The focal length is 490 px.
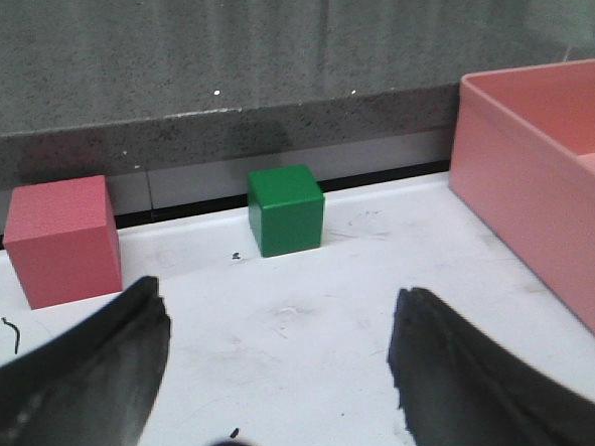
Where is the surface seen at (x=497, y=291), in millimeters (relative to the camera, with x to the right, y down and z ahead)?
(142, 48, 358)

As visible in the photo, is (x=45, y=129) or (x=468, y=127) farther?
(x=468, y=127)

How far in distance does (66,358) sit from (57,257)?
0.263m

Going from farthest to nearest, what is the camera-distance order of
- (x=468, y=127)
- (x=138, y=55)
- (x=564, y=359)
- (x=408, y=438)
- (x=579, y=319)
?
(x=138, y=55) > (x=468, y=127) > (x=579, y=319) > (x=564, y=359) > (x=408, y=438)

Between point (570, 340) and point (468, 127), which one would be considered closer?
point (570, 340)

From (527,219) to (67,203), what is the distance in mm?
320

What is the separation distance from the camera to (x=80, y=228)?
308 millimetres

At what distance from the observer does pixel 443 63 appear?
17.56 inches

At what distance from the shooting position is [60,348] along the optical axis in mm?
80

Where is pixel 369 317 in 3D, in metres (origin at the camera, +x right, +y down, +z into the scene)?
(0.049, 0.064, 0.338)

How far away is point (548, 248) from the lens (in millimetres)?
349

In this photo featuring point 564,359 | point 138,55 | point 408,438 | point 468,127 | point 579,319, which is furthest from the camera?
point 138,55

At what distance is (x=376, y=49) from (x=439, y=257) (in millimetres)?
213

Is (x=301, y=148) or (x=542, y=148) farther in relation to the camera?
(x=301, y=148)

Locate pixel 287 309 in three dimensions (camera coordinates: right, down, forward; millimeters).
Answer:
(-7, 59, 340)

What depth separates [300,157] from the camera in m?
0.413

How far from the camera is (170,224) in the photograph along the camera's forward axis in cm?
40.3

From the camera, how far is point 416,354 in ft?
0.334

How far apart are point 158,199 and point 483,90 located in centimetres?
28.2

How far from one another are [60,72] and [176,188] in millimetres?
140

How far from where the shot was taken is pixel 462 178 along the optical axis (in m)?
0.428

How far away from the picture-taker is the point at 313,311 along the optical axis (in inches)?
13.40

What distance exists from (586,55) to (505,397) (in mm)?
508
